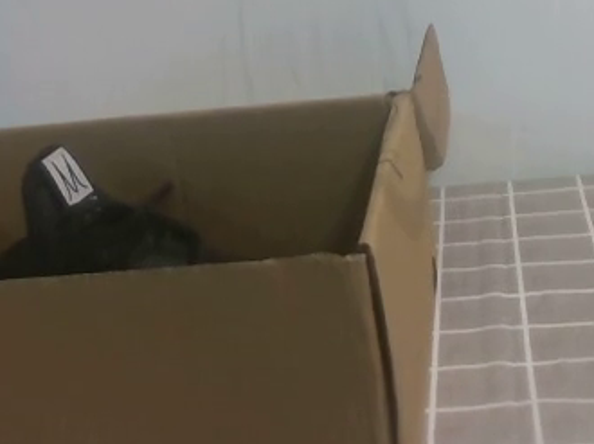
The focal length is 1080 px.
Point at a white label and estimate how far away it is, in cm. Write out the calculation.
Pixel: (74, 186)
Endpoints: (53, 153), (82, 199)
Span in the image = sqrt((82 - 53)^2 + (199 - 153)^2) = 54 px
True span: about 2.7 cm
Depth = focal length * true span / span in the image = 1080 * 2.7 / 54 = 54.0 cm
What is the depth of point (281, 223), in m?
0.606
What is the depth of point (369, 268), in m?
0.391
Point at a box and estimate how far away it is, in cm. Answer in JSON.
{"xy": [225, 401], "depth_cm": 41.2}
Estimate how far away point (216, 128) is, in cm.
59.2
